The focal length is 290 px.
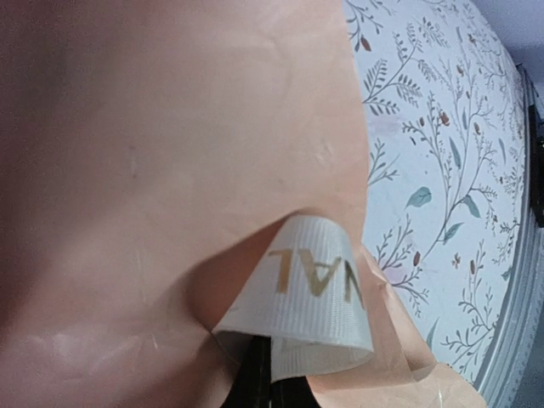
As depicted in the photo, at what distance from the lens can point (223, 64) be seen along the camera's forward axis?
11.8 cm

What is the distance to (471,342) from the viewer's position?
0.532ft

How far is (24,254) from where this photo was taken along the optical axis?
0.247 ft

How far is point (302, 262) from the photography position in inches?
3.56

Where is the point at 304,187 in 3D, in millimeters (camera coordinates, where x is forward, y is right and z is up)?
(121, 15, 5)

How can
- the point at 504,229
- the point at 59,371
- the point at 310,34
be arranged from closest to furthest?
the point at 59,371, the point at 310,34, the point at 504,229

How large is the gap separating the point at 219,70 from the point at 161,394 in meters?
0.13

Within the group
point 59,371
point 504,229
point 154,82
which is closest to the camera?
point 59,371

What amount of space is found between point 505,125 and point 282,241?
0.990 ft

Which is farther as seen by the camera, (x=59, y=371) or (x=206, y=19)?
(x=206, y=19)

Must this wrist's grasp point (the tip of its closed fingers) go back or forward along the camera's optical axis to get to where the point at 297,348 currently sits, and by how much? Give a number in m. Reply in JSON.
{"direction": "back", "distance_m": 0.018}

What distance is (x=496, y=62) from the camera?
269 millimetres

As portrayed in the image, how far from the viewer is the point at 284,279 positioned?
0.09 m

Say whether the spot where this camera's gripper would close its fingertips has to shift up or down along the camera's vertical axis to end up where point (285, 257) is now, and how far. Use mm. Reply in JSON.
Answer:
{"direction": "up", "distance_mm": 33}

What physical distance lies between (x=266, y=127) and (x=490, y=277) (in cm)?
21.1

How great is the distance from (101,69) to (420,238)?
0.18m

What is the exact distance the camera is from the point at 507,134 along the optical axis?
0.23 metres

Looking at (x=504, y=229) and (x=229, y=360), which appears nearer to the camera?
(x=229, y=360)

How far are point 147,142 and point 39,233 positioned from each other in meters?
0.05

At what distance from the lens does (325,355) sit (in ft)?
0.25

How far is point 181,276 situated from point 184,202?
2.7 cm

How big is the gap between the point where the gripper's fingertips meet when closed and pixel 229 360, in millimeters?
17

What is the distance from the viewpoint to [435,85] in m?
0.18

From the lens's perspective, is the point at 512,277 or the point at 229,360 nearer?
the point at 229,360

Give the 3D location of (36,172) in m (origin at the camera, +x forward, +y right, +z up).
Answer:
(0.080, -0.084, 0.010)

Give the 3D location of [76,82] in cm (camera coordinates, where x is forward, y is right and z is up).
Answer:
(9.0, -7.6, 4.6)

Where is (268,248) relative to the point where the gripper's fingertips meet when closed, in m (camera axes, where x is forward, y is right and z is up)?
(0.018, -0.001, 0.033)
